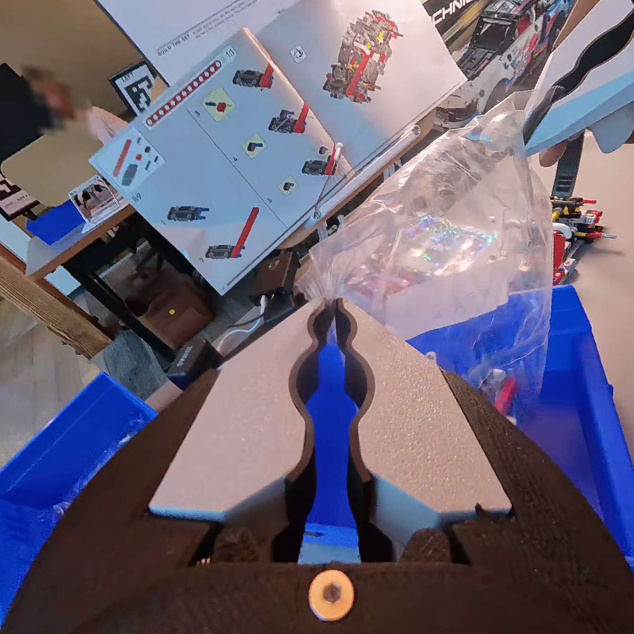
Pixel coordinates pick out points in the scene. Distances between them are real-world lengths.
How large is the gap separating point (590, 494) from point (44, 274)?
69.44 inches

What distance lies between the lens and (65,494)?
1.847 feet

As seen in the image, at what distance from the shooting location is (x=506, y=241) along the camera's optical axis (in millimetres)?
188

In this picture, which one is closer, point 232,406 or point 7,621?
point 7,621

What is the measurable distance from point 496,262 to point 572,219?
380mm

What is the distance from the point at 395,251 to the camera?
0.155 meters

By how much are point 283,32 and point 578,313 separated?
453mm

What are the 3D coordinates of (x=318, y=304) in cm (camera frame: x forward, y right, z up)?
(12.7, 0.1, 0.4)

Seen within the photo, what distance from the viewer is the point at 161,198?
0.433 meters

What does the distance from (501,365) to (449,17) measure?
0.646 m

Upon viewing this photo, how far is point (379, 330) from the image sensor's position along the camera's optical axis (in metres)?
0.112

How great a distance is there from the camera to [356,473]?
7.1 centimetres

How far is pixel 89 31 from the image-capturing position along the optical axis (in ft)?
9.988

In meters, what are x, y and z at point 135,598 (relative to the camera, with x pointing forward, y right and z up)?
(0.049, -0.024, -0.037)

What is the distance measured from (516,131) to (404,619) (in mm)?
246

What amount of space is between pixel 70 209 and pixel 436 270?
189.6cm

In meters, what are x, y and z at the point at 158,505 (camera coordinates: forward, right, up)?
(0.065, -0.027, -0.033)

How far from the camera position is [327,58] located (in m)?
0.484

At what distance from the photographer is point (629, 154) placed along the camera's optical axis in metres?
0.545
